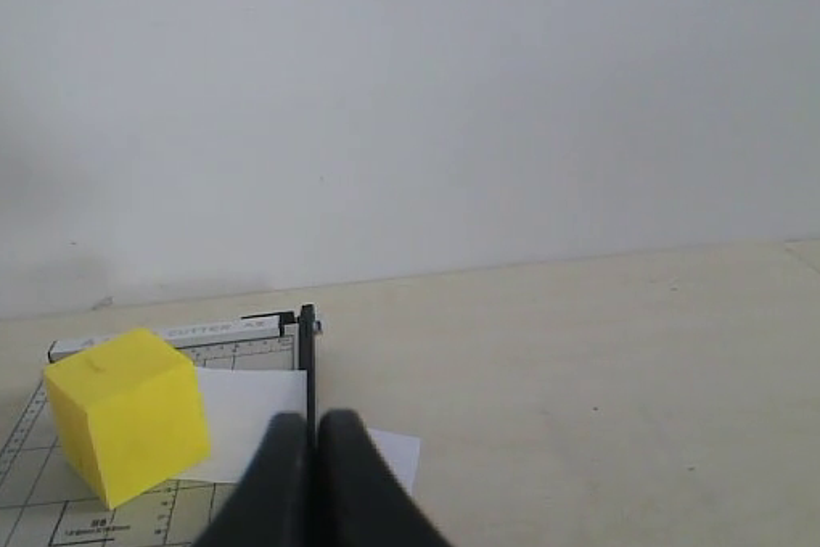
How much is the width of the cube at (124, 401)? 3.3 in.
